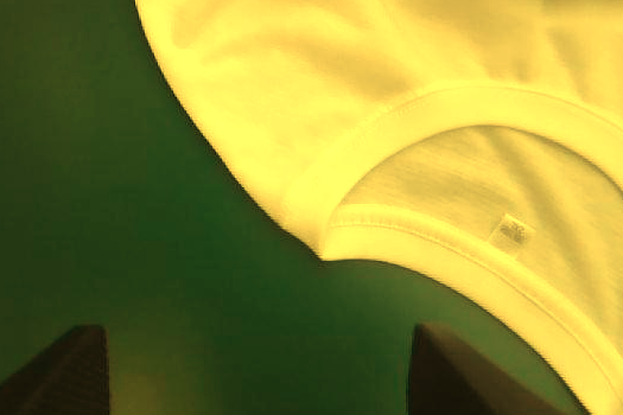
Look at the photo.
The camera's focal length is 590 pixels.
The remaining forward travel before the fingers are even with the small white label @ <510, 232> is 14.3 cm.
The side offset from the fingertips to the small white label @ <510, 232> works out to 11.4 cm right.
